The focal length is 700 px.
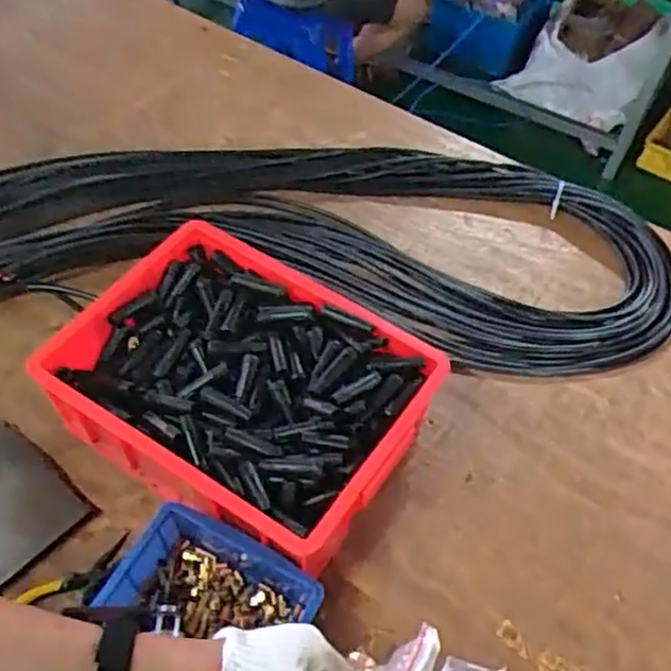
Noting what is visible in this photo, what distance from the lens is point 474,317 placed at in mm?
1061

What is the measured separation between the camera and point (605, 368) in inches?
40.98

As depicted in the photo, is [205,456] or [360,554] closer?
[205,456]

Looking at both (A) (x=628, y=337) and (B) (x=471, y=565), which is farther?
(A) (x=628, y=337)

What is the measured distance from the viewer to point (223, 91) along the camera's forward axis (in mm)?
1380

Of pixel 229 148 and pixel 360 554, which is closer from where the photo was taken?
pixel 360 554

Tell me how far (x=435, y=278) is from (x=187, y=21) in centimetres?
80.5

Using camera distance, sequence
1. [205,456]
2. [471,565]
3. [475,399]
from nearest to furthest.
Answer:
[205,456] < [471,565] < [475,399]

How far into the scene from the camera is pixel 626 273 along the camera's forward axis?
1.160 m

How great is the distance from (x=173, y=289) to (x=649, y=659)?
28.61 inches

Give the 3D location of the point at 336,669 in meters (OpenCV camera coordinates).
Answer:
(0.000, 0.261, 0.552)

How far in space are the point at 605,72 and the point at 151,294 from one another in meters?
2.133

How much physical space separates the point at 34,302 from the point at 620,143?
2098mm

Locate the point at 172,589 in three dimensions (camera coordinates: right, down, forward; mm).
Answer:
(-186, 291, 805)

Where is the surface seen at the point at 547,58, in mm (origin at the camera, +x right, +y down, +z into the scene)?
(754, -984, 2508)

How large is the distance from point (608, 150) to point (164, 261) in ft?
6.386

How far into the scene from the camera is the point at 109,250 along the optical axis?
1.107 metres

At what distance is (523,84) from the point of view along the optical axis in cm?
255.7

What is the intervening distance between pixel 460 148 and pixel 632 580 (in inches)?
32.21

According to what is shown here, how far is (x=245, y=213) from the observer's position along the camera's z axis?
3.859 ft

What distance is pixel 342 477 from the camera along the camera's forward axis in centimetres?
77.8

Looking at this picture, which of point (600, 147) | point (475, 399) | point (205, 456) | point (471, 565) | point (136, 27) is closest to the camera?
point (205, 456)

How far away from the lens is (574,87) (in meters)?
2.519
